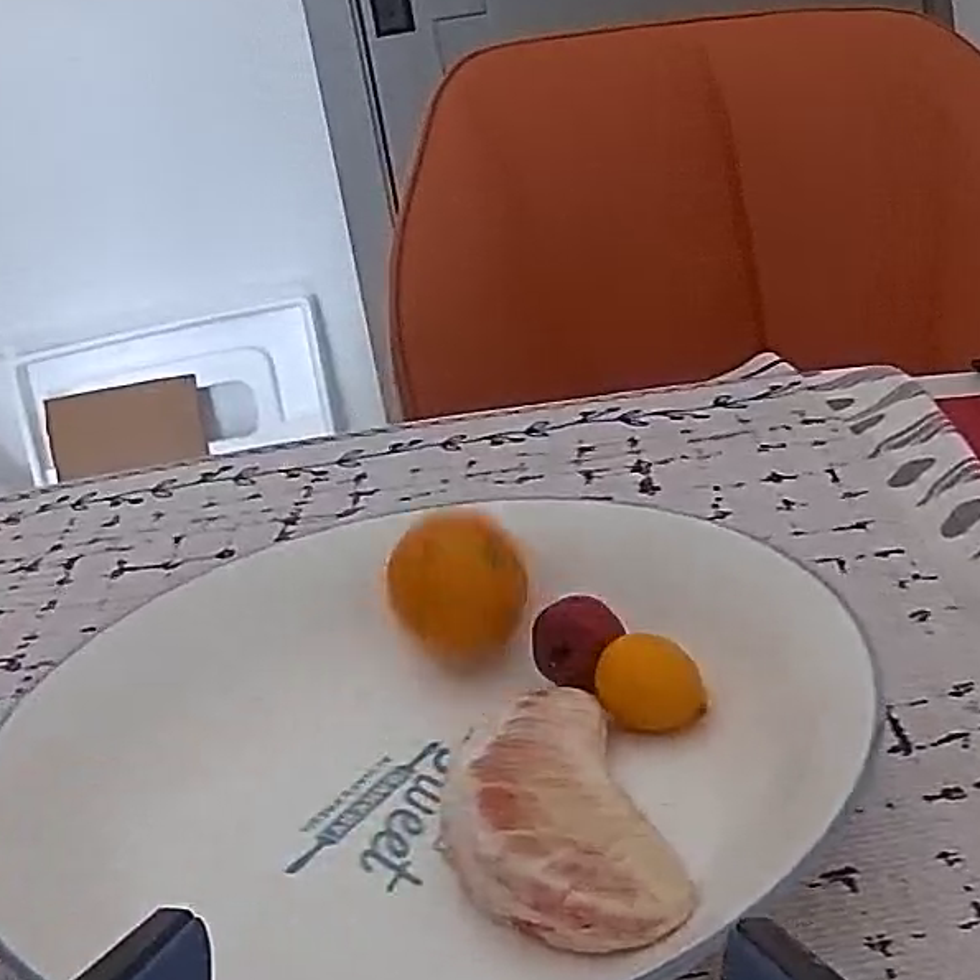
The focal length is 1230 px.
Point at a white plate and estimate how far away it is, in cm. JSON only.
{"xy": [236, 753], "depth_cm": 32.0}
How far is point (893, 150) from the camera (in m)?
0.73
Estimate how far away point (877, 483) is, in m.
0.41
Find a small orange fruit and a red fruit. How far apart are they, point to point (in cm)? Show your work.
Small orange fruit: pixel (455, 575), depth ≈ 32.5 cm
Red fruit: pixel (574, 628), depth ≈ 31.2 cm
Difference across the image ≈ 3.3 cm
Depth difference = 32.5 - 31.2 = 1.3 cm
Total distance = √(difference across the image² + depth difference²) = √(3.3² + 1.3²) = 3.5 cm
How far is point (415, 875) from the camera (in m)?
0.27
